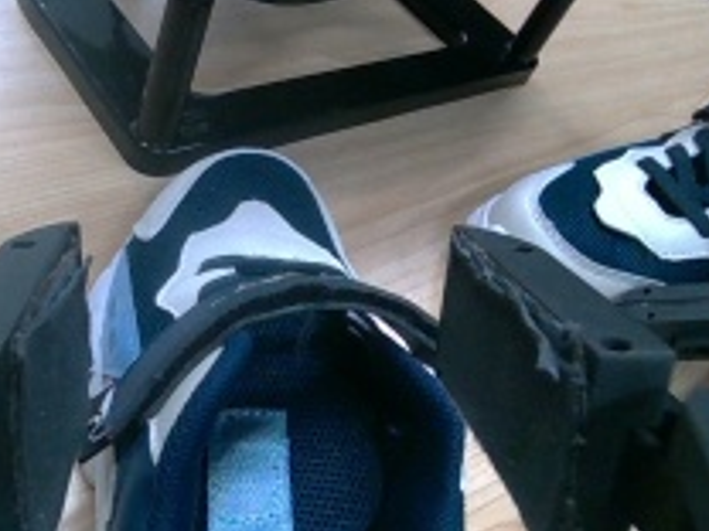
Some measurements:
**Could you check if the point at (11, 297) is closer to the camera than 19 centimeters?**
Yes

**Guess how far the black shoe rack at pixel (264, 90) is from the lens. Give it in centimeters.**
34.2 centimeters

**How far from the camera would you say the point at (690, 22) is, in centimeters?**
61.5 centimeters

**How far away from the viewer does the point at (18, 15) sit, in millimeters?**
326 millimeters

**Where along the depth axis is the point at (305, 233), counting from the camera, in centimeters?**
24.2 centimeters

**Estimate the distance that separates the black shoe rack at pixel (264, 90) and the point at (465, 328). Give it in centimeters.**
25.6 centimeters

